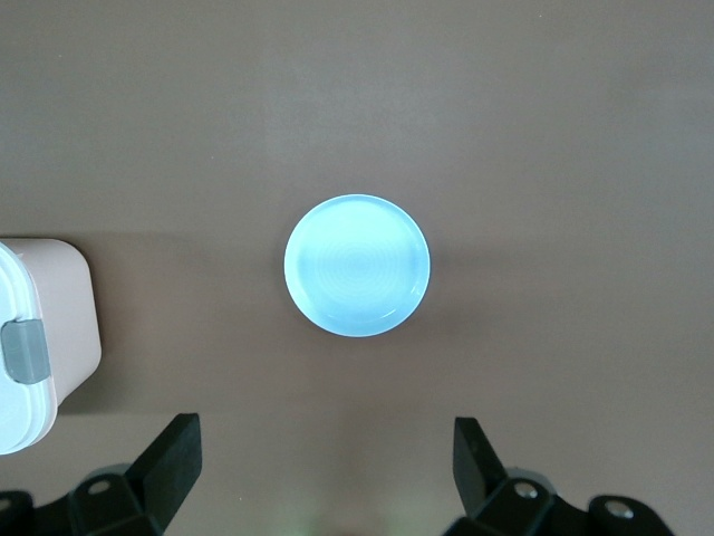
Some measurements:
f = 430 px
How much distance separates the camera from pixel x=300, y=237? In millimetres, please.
549 mm
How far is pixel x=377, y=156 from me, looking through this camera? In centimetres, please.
53.7 cm
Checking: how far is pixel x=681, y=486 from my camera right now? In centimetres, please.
63.0 cm
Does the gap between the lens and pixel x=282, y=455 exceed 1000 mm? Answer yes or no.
no
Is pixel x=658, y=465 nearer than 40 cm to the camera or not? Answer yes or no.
no
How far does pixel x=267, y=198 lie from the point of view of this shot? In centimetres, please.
54.9 cm
